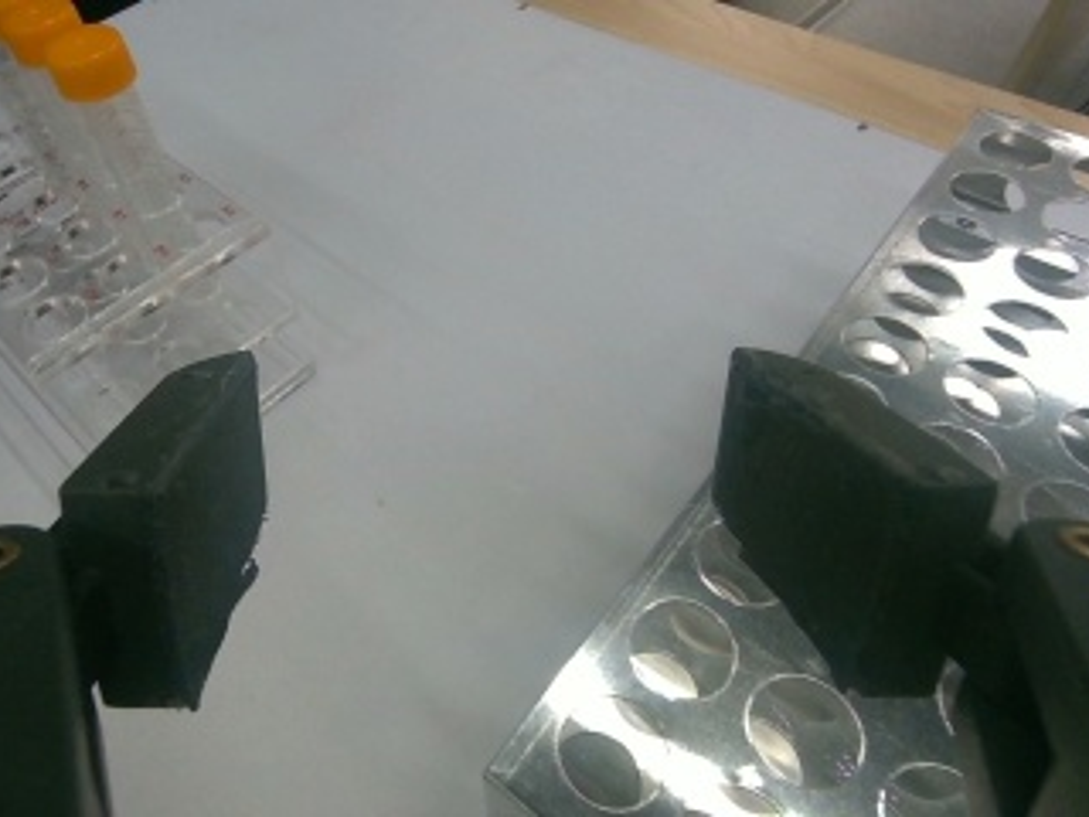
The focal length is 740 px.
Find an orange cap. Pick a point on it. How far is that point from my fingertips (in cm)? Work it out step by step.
Where the fingertips would meet: pixel (496, 451), depth ≈ 11.2 cm
Orange cap: pixel (90, 59), depth ≈ 18.8 cm
Forward = object depth - fingertip depth = 18.8 - 11.2 = 7.6 cm
Right of the fingertips ≈ -9.8 cm
Down from the fingertips ≈ -9.6 cm
Distance = √(forward² + right² + down²) = √(7.6² + (-9.8)² + (-9.6)²) = 15.7 cm
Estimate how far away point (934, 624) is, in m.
0.073
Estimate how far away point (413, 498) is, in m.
0.244
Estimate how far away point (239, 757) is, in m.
0.200
